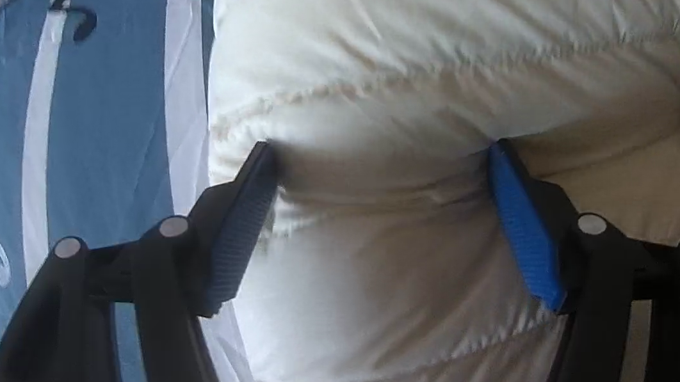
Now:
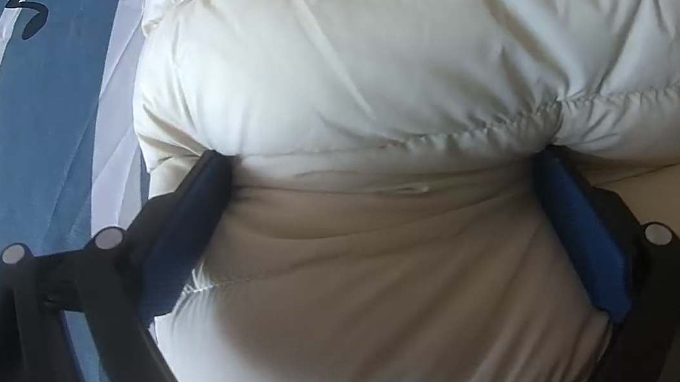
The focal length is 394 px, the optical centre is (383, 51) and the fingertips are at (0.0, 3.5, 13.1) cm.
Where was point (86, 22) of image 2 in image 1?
[137, 22]
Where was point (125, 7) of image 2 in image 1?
[173, 7]
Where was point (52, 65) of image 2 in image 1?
[108, 63]
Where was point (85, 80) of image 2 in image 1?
[144, 75]
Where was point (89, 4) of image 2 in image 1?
[136, 6]
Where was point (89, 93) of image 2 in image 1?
[151, 87]
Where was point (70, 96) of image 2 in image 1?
[134, 90]
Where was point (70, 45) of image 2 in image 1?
[124, 44]
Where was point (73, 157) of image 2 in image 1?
[146, 144]
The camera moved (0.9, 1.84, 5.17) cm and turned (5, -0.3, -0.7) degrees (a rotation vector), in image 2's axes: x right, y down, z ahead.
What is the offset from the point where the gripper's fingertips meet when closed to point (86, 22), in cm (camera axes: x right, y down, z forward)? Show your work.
Match in image 1: (137, 22)
Lens distortion: too large to triangulate
Estimated depth ≈ 19.2 cm
Right of the camera ≈ -18.4 cm
Down from the camera ≈ -1.8 cm
Offset = (right, down, depth) − fingertips = (-18.4, -1.8, 19.2) − (0.0, 3.5, 13.1) = (-18.4, -5.3, 6.1) cm
Between the fingers? no
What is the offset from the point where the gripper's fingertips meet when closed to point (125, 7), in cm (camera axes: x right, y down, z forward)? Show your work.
Match in image 1: (173, 7)
Lens distortion: too large to triangulate
Estimated depth ≈ 19.9 cm
Right of the camera ≈ -15.6 cm
Down from the camera ≈ -2.6 cm
Offset = (right, down, depth) − fingertips = (-15.6, -2.6, 19.9) − (0.0, 3.5, 13.1) = (-15.6, -6.1, 6.8) cm
Between the fingers? no
